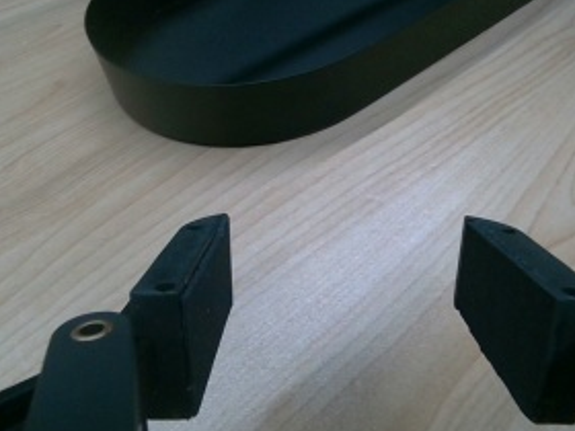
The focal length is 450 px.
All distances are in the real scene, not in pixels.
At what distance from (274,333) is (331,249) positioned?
3.6 cm

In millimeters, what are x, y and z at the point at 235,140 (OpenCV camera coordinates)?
(-22, -31, 188)

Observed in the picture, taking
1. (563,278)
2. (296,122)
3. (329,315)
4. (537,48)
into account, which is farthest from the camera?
(537,48)

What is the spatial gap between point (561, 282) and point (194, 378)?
2.46 inches

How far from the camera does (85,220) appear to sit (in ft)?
0.573

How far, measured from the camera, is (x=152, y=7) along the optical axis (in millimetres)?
256

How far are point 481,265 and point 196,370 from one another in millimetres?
58

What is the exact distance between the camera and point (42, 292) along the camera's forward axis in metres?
0.155

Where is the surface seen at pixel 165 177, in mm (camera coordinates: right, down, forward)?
(-50, -15, 185)

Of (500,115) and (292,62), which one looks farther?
(292,62)

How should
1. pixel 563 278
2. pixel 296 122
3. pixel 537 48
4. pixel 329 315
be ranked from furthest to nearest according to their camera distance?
pixel 537 48 > pixel 296 122 > pixel 329 315 > pixel 563 278

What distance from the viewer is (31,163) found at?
0.653ft

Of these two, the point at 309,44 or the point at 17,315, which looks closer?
the point at 17,315

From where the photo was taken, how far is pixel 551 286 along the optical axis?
6.9cm

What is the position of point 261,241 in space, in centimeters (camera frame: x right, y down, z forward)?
(-0.9, 0.9, 16.0)

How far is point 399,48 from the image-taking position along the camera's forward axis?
0.631ft

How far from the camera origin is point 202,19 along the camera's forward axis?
258 mm

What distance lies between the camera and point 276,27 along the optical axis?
9.67 inches

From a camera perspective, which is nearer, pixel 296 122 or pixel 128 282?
pixel 128 282

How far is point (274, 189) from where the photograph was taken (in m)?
0.175

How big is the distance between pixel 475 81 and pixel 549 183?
67mm

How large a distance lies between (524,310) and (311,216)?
98 mm

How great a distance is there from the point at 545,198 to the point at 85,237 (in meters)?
0.171
